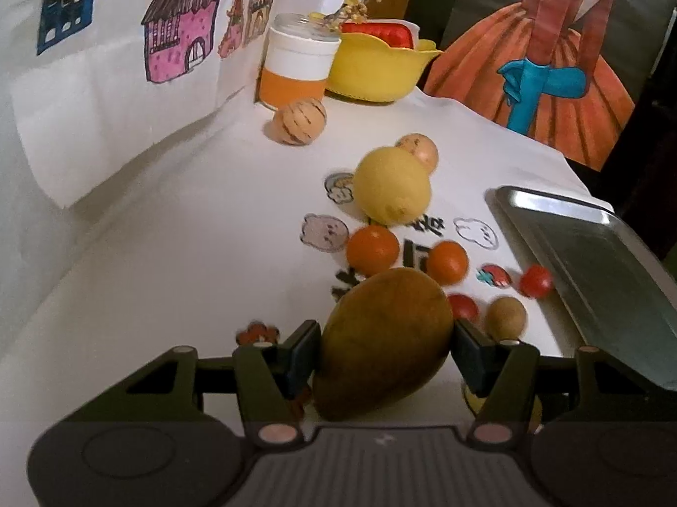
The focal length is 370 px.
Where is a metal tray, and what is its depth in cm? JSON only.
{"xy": [627, 307], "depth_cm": 27.9}
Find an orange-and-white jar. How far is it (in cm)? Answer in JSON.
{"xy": [301, 51], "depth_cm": 34.8}
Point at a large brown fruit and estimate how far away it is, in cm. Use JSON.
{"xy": [386, 338], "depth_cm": 11.9}
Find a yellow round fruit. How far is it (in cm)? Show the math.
Pixel: (391, 189)
Endpoints: (392, 146), (392, 224)
Size in the image = 224 - 146 = 78 px
Real size ≈ 5.6 cm
Depth = focal length * real size / size in the image = 370 * 5.6 / 78 = 26.6 cm
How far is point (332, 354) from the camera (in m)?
0.123
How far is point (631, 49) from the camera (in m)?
0.733
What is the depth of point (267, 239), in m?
0.223
